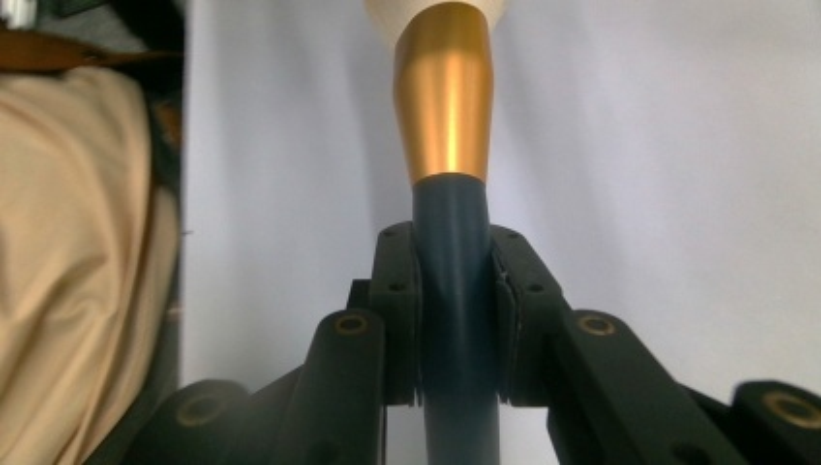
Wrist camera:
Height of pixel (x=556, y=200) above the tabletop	0.0 centimetres
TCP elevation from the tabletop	6.4 centimetres
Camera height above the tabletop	17.6 centimetres
